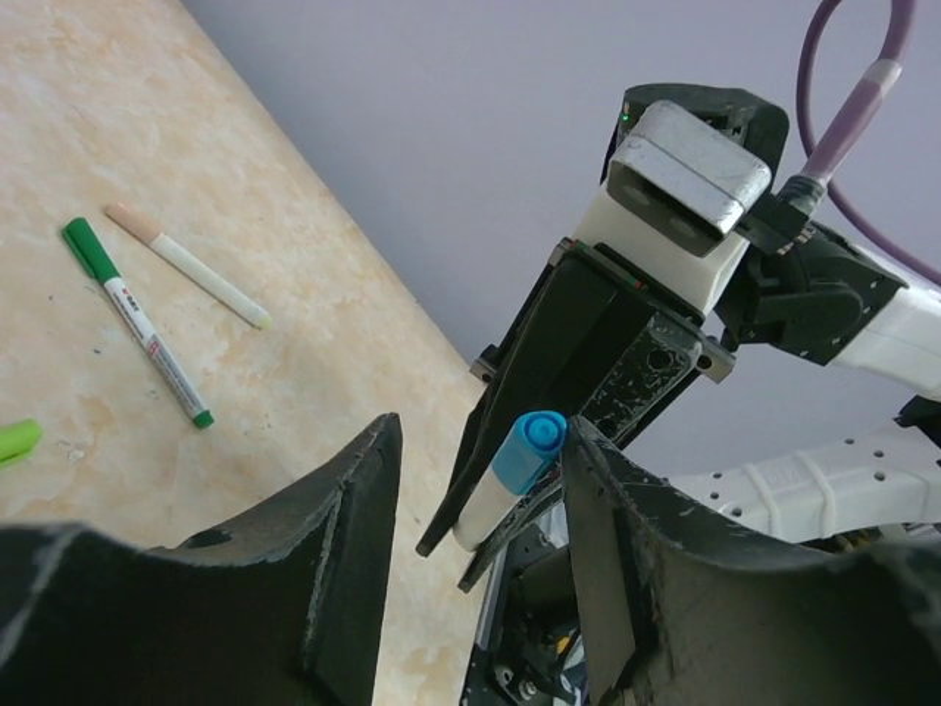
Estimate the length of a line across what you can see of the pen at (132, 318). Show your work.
True size ≈ 13.8 cm
Edges: (71, 223), (202, 427)
Size in the image = √((202 - 71)² + (427 - 223)²) = 242 px
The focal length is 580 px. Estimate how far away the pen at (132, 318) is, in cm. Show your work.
Distance from the camera = focal length × true size / size in the image = 580 × 13.8 / 242 = 33.1 cm
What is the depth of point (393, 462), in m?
0.13
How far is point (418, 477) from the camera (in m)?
0.48
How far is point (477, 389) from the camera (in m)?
0.69
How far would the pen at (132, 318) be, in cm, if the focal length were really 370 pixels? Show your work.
Distance from the camera = focal length × true size / size in the image = 370 × 13.8 / 242 = 21.1 cm
